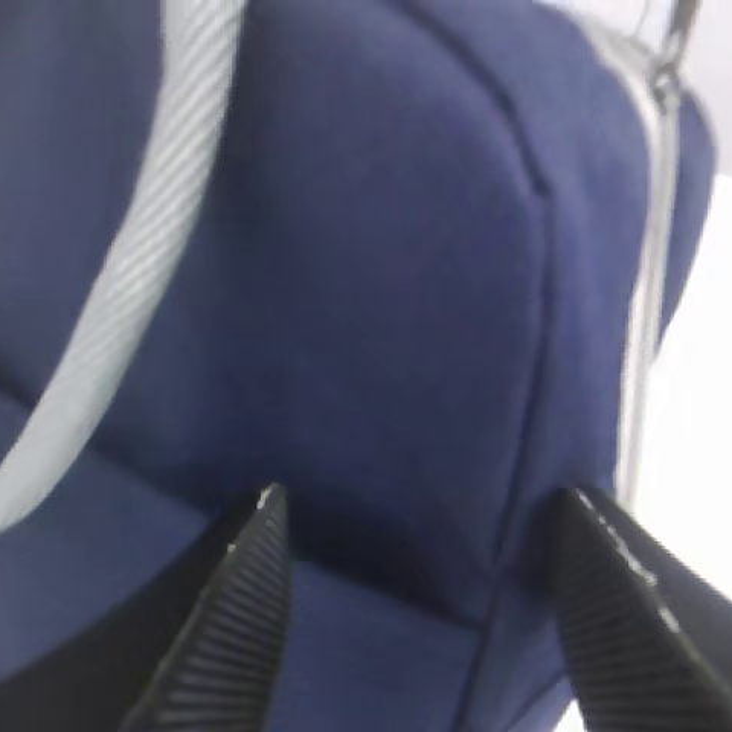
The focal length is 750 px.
The blue fabric at (388,328) lies roughly 3.6 centimetres from the fingertips.
